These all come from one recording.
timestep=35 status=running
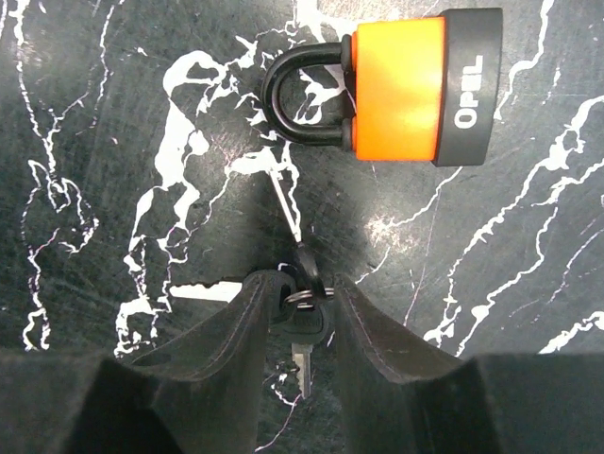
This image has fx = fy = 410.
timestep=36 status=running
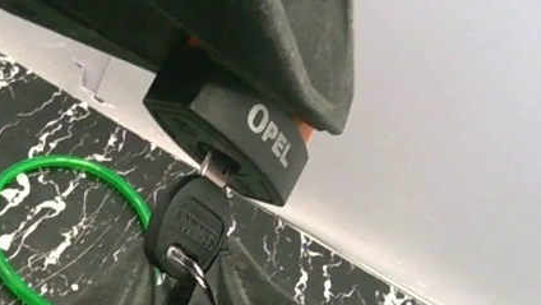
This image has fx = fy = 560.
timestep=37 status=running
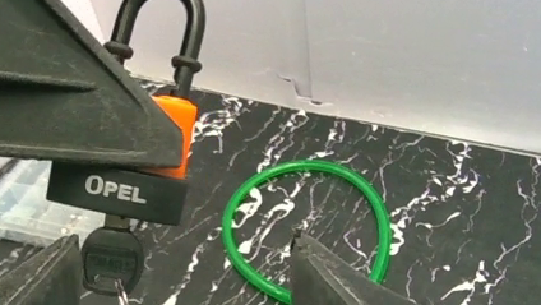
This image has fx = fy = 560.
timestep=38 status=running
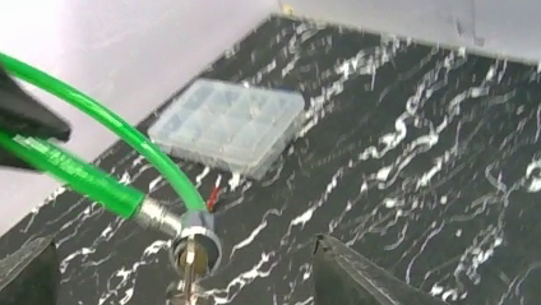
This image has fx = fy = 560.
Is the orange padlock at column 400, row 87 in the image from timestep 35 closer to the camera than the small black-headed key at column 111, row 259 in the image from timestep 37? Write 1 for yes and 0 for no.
1

